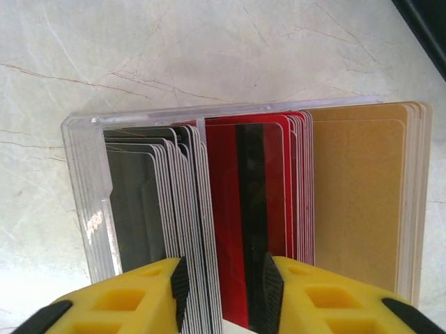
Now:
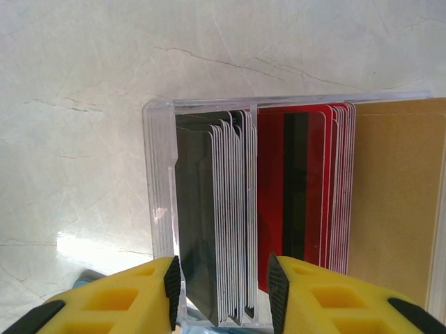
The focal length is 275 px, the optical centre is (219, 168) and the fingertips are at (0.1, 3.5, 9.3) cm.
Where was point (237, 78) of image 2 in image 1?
[92, 98]
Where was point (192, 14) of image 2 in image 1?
[15, 18]
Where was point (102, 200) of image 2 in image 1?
out of view
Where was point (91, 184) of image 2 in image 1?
out of view
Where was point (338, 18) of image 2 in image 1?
[208, 25]
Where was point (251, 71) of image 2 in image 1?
[110, 89]
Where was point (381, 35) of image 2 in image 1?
[258, 44]
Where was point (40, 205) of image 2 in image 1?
out of view
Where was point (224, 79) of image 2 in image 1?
[73, 101]
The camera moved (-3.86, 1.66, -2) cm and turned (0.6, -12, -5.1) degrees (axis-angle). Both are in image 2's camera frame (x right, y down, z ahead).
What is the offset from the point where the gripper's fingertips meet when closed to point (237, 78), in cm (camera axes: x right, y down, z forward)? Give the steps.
Same point in image 1: (92, 98)
Lens distortion: small
Corrected for the turn = (92, 98) rotated by (-0.6, 12, 5.1) degrees = (163, 98)
Parallax in x = 163 − 237 = -74 px
Pixels from centre = 163 − 219 = -56 px
Depth = (focal length × move right − pixels from centre × move ahead) ÷ parallax = (275 × (-3.86) − (-56) × (-2)) ÷ (-74) = (-1061.5 − 112) ÷ (-74) = -1173.5 ÷ (-74) = 15.9 cm
Right of the camera = (x − centre x) × depth ÷ focal length = (237 − 219) × 15.9 ÷ 275 = 1.0 cm
Down from the camera = (y − centre y) × depth ÷ focal length = (78 − 168) × 15.9 ÷ 275 = -5.2 cm
Offset = (right, down, depth) − fingertips = (1.0, -5.2, 15.9) − (0.1, 3.5, 9.3) = (0.9, -8.7, 6.6) cm
Is that point where the fingertips would close? no
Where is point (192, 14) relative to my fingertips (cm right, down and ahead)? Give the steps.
Same point in image 1: (15, 18)
Lens distortion: small
Corrected for the turn = (15, 18) rotated by (-0.6, 12, 5.1) degrees = (106, 25)
Parallax in x = 106 − 192 = -86 px
Pixels from centre = 106 − 219 = -113 px
Depth = (focal length × move right − pixels from centre × move ahead) ÷ parallax = (275 × (-3.86) − (-113) × (-2)) ÷ (-86) = (-1061.5 − 226) ÷ (-86) = -1287.5 ÷ (-86) = 15.0 cm
Right of the camera = (x − centre x) × depth ÷ focal length = (192 − 219) × 15.0 ÷ 275 = -1.5 cm
Down from the camera = (y − centre y) × depth ÷ focal length = (14 − 168) × 15.0 ÷ 275 = -8.4 cm
Offset = (right, down, depth) − fingertips = (-1.5, -8.4, 15.0) − (0.1, 3.5, 9.3) = (-1.6, -11.9, 5.7) cm
Is that point where the fingertips would close? no
